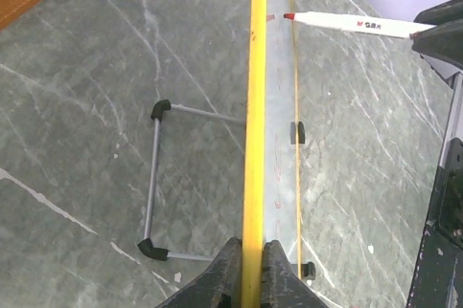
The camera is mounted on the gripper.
**Left or right: where is the white marker relative to the jaws?**
Right.

**how much further does the gripper need to advance to be level with the white marker**
About 158 mm.

